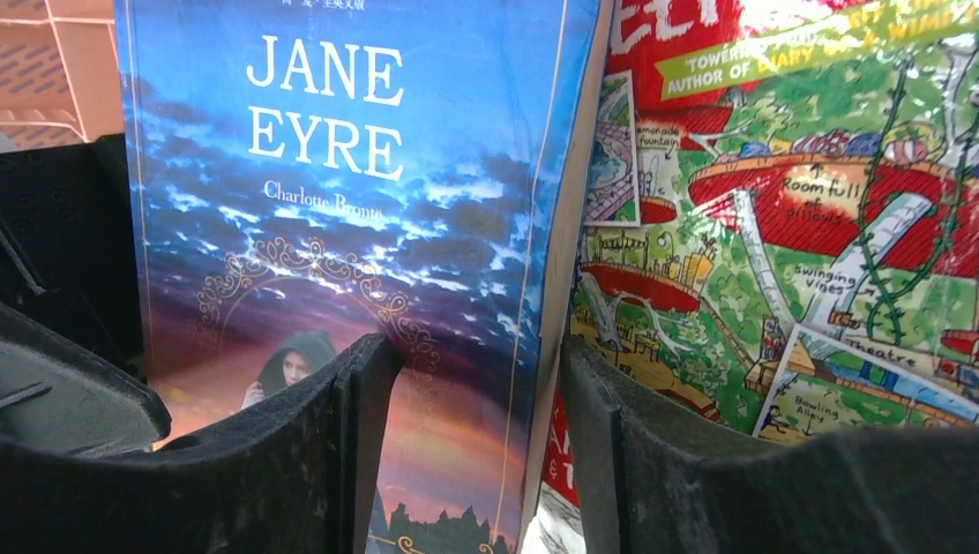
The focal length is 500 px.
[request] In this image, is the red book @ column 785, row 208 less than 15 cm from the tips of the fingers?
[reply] yes
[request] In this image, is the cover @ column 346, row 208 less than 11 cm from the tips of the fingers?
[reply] yes
